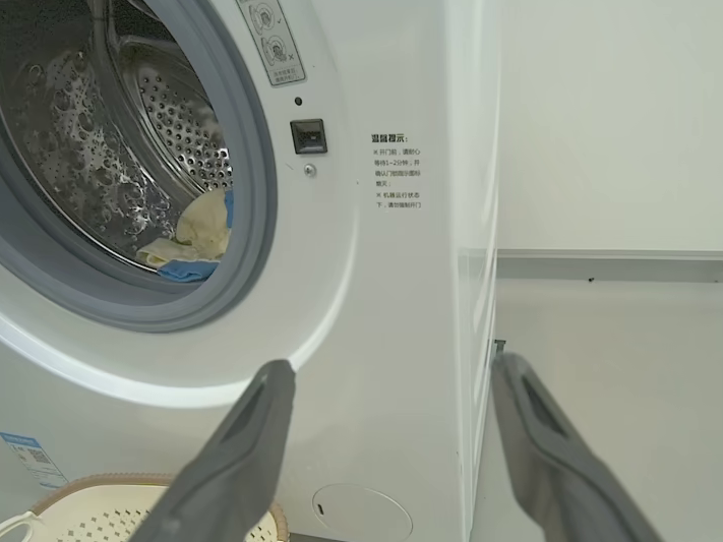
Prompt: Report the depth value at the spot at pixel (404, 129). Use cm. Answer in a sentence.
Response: Relative to the camera, the spot at pixel (404, 129) sits at a depth of 29.9 centimeters.

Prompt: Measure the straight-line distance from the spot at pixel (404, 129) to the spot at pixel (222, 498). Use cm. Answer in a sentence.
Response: The distance separating the spot at pixel (404, 129) and the spot at pixel (222, 498) is roughly 25.9 centimeters.

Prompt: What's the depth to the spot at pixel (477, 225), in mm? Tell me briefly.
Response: The spot at pixel (477, 225) sits 417 millimeters from the camera.

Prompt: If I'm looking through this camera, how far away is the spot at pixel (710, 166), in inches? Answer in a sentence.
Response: Relative to the camera, the spot at pixel (710, 166) sits at a depth of 33.0 inches.

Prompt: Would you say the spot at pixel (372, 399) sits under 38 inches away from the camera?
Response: Yes.

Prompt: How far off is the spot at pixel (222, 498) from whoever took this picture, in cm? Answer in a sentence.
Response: Looking through the camera, the spot at pixel (222, 498) is about 7.2 centimeters away.

